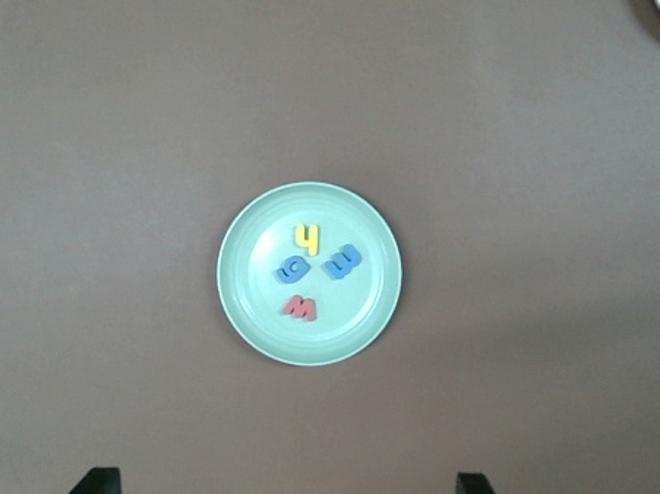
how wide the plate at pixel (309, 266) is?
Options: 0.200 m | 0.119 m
0.200 m
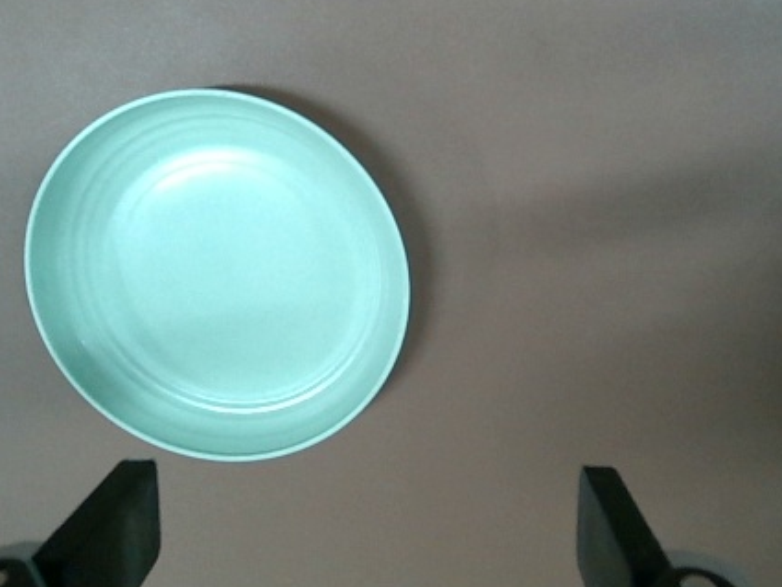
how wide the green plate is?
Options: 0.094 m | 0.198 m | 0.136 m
0.198 m
